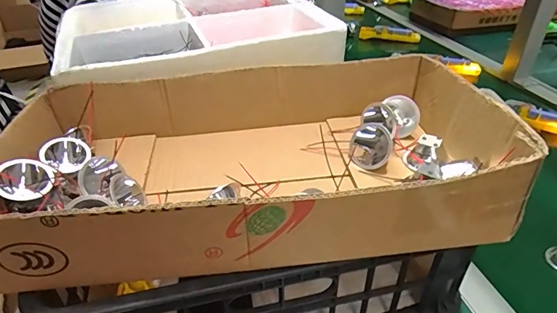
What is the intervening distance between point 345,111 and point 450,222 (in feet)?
0.68

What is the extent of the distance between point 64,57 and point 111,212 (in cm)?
34.2

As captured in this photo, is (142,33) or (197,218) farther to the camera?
(142,33)

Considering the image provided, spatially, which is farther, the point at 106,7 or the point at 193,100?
the point at 106,7

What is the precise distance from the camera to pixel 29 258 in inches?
10.34

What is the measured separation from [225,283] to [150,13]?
52.6cm

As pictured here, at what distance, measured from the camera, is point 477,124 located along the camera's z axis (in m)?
0.36

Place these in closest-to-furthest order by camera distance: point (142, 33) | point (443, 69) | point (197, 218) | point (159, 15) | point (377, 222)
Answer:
point (197, 218)
point (377, 222)
point (443, 69)
point (142, 33)
point (159, 15)

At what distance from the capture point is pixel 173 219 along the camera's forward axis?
0.26 meters

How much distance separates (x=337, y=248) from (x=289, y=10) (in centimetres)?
46.1

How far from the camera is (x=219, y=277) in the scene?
11.82 inches

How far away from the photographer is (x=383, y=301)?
416 millimetres

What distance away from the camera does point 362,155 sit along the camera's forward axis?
1.285ft

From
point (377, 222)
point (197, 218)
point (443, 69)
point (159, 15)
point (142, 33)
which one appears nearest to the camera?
point (197, 218)

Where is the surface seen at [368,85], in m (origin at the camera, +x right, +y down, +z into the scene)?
(0.101, -0.081, 0.459)

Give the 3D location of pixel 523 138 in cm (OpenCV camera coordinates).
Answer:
(17.7, -1.3, 30.0)

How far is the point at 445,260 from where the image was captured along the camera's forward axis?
36.7cm

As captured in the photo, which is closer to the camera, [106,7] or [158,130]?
[158,130]

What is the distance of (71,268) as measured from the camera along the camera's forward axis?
10.83 inches

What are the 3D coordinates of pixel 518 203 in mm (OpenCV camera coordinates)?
(176, 35, 304)

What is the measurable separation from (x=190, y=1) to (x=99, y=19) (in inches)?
6.28

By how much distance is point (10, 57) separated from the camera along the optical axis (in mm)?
2129

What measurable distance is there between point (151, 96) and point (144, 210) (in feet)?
0.71
